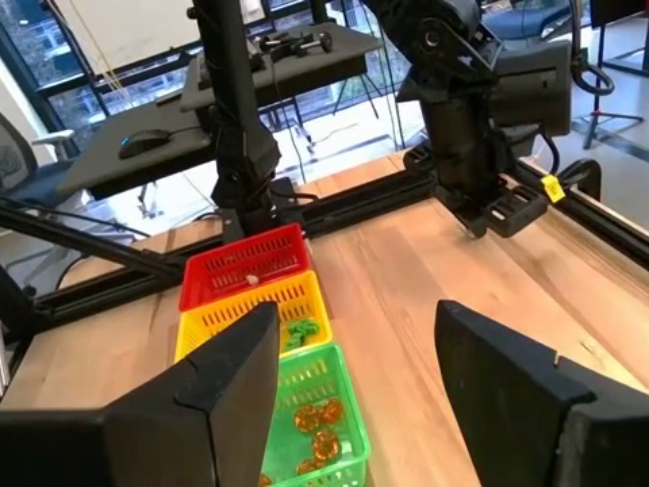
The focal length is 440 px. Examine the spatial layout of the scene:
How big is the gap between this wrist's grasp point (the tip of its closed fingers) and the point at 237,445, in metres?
0.047

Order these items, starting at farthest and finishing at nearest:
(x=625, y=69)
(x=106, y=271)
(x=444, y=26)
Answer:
(x=625, y=69)
(x=106, y=271)
(x=444, y=26)

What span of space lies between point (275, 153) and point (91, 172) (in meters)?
0.606

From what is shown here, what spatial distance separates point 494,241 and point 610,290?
0.136 metres

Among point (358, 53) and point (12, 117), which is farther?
point (12, 117)

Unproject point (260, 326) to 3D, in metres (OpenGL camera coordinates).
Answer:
(-0.013, -0.017, -0.089)

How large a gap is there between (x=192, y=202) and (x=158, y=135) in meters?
1.934

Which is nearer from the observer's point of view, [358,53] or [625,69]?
[358,53]

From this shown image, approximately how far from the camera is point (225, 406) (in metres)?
0.065

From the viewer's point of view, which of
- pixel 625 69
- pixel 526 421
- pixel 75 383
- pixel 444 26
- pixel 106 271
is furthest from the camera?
pixel 625 69

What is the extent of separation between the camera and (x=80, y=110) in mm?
3229

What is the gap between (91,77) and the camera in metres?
2.877

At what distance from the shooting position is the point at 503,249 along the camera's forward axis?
1.673 ft

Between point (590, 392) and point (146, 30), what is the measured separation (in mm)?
3165

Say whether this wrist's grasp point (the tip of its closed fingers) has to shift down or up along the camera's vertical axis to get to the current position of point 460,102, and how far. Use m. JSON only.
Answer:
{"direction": "up", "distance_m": 0.146}

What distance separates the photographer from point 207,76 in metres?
1.028

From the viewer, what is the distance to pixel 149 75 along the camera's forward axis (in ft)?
9.259

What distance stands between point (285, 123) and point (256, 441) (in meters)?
3.545

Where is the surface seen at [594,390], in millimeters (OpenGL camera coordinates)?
(39, -21, -62)

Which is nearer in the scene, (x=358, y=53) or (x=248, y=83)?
(x=248, y=83)

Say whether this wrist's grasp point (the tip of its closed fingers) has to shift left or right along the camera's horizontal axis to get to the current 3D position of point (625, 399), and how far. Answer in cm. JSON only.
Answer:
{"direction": "right", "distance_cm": 3.1}

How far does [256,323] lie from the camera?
0.090 meters

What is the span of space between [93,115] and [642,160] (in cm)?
350.8

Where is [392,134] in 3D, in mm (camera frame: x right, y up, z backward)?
(467, 746, -2996)

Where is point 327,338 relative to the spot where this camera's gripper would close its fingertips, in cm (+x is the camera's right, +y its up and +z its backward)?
(-0.7, -6.6, -28.0)

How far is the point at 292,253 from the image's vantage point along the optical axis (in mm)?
586

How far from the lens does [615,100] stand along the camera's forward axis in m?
2.644
